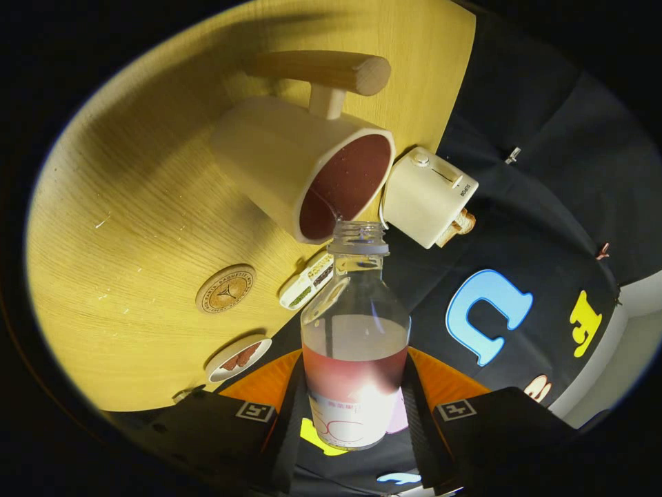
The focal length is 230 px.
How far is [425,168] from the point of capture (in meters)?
0.37

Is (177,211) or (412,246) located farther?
(412,246)

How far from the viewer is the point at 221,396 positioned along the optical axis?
0.07m

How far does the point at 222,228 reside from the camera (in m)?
0.19

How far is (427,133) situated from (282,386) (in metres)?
0.55

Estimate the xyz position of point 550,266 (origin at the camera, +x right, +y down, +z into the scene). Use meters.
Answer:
(0.866, 0.073, 0.578)

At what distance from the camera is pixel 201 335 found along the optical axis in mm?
265

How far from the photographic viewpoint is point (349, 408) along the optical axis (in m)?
0.09

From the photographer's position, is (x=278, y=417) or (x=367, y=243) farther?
(x=367, y=243)

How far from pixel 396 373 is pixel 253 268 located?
226 mm

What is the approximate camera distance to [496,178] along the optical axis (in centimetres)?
71.8

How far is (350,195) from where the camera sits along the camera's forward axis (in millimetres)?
126

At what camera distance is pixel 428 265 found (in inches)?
25.78

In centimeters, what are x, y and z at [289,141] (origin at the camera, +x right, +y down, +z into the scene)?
(-1.6, -4.5, 7.4)

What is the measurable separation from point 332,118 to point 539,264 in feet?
3.14

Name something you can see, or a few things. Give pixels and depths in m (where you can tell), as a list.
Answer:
- table (139,228)
- bottle (355,345): 0.093 m
- white box (428,195): 0.368 m
- round coaster (225,289): 0.248 m
- cup (304,166): 0.067 m

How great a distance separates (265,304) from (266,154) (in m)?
0.35
